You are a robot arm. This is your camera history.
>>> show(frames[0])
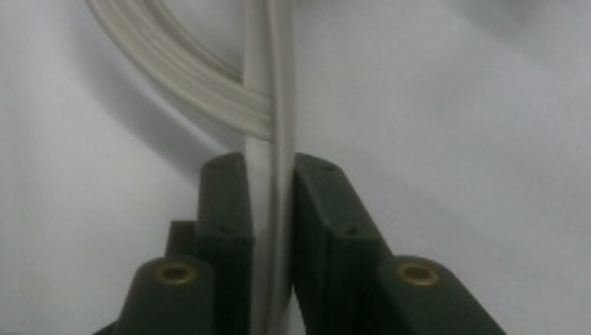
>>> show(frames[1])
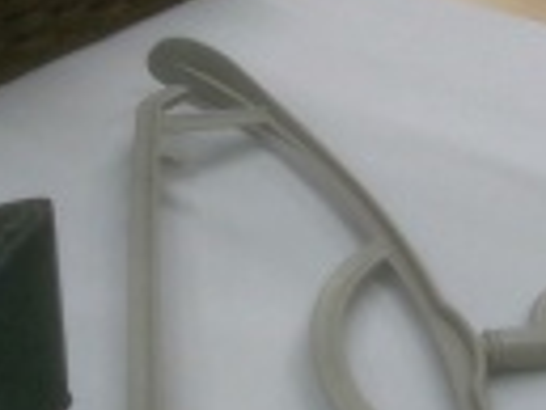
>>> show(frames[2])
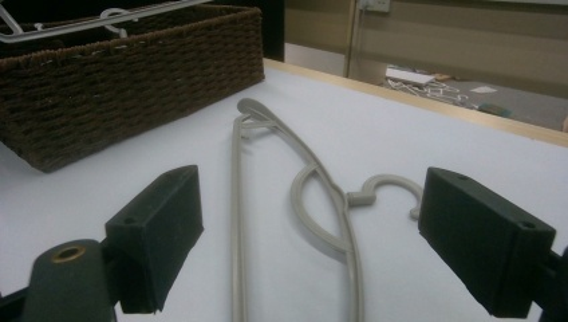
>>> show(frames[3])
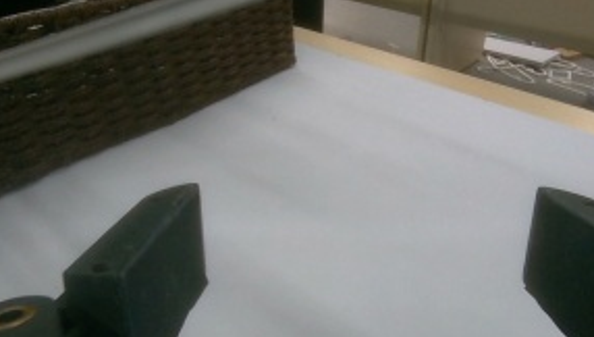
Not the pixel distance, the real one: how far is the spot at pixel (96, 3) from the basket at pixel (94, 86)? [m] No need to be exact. around 0.06 metres
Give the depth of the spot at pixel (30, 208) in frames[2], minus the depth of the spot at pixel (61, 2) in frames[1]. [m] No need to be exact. -0.19 metres
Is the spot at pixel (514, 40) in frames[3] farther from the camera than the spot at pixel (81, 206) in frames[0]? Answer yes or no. yes
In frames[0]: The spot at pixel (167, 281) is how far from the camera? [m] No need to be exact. around 0.06 metres
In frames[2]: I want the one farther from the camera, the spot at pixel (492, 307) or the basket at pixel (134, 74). the basket at pixel (134, 74)
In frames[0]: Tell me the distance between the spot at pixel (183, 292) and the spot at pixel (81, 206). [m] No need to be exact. around 0.07 metres
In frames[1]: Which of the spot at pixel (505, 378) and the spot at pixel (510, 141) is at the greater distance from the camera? the spot at pixel (510, 141)
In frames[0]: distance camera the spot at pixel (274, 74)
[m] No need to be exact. around 0.10 metres
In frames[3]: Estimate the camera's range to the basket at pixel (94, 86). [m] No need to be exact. around 0.38 metres
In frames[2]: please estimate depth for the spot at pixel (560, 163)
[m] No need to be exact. around 0.33 metres
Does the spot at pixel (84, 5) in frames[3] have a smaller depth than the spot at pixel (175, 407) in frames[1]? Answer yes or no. no
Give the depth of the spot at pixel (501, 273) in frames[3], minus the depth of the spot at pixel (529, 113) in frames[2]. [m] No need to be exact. -1.50 metres
